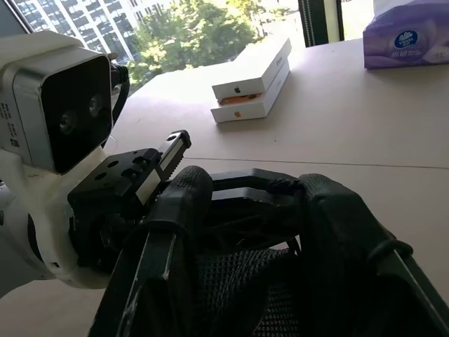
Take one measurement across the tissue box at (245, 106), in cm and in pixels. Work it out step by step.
Physical span ≈ 12.5 cm
Endpoints: (219, 122), (283, 84)
Apparent span = sqrt((283 - 219)^2 + (122 - 84)^2) = 74 px
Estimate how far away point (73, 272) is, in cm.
11.6
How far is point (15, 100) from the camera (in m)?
0.086
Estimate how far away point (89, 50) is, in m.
0.107
